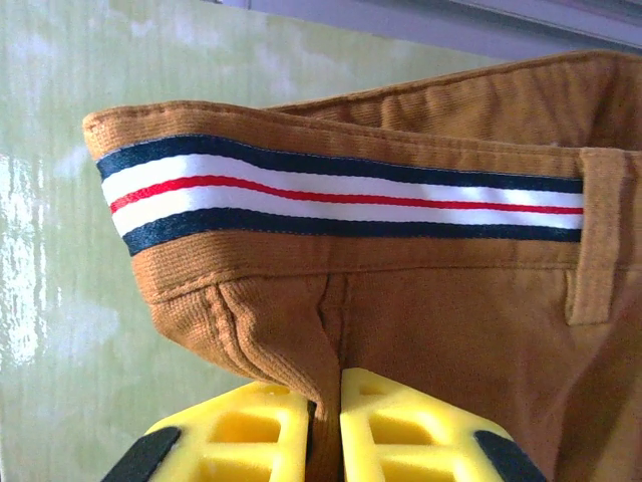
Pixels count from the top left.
Depth-wise, the surface at <591, 67> or the surface at <64, 243>: which comes first?
The surface at <64, 243>

I need to know which of the surface at <537, 33> and the surface at <235, 68> is farther from the camera.
The surface at <537, 33>

What's the z-distance of the surface at <261, 200> from the camera?
9.8 cm

What's the camera's distance to the surface at <495, 251>?
13.8 cm

Guess how far the surface at <371, 208> is from the lens.
12.1 cm

